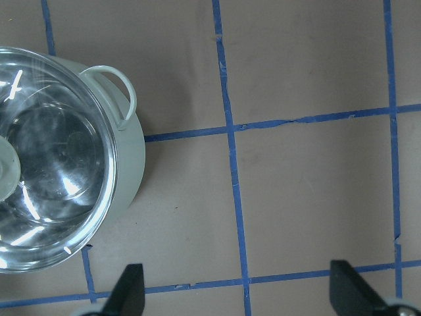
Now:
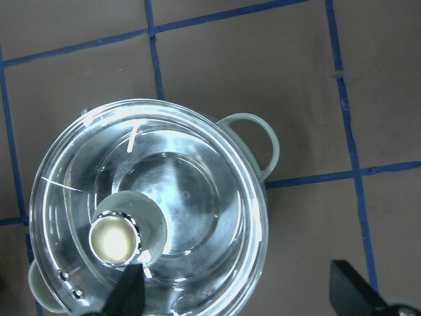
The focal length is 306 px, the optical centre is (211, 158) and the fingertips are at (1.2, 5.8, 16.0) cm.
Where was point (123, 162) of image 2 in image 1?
[8, 110]
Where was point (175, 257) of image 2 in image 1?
[55, 200]
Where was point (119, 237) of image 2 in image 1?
out of view
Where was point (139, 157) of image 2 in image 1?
[22, 106]
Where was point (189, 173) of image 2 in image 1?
[72, 124]
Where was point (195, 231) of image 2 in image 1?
[77, 178]
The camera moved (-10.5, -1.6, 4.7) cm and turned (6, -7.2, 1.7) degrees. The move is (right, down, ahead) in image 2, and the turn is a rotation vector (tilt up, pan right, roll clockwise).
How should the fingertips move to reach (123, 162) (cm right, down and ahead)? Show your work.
In image 1: (8, 110)
Lens distortion: small
Without the rotation = (8, 110) rotated by (-6, 7.2, -1.7) degrees = (60, 150)
Parallax in x = 60 - 123 = -63 px
Pixels from centre = 60 - 211 = -151 px
Depth = (focal length * move right - pixels from centre * move ahead) / parallax = (306 * (-10.5) - (-151) * 4.7) / (-63) = (-3213 - (-709.7)) / (-63) = -2503.3 / (-63) = 39.7 cm
Right of the camera = (x - centre x) * depth / focal length = (123 - 211) * 39.7 / 306 = -11.4 cm
Down from the camera = (y - centre y) * depth / focal length = (162 - 158) * 39.7 / 306 = 0.5 cm
From the fingertips = (right, down, depth) - fingertips = (-11.4, 0.5, 39.7) - (1.2, 5.8, 16.0) = (-12.6, -5.3, 23.7) cm
Is that point where the fingertips would close? no
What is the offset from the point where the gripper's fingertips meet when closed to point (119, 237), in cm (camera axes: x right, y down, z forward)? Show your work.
In image 1: out of view, so can't triangulate
Depth: about 23.6 cm
Right of the camera = (x - centre x) * depth / focal length = (119 - 211) * 23.6 / 306 = -7.1 cm
Down from the camera = (y - centre y) * depth / focal length = (237 - 158) * 23.6 / 306 = 6.1 cm
From the fingertips = (right, down, depth) - fingertips = (-7.1, 6.1, 23.6) - (1.2, 5.8, 16.0) = (-8.3, 0.3, 7.6) cm
Is that point where the fingertips would close? no
